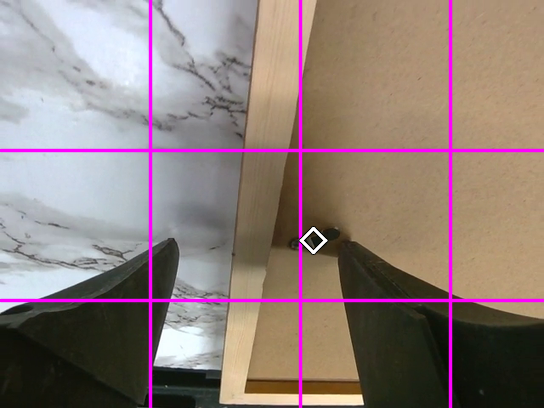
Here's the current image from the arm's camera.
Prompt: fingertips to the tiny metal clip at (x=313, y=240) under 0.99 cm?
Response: No

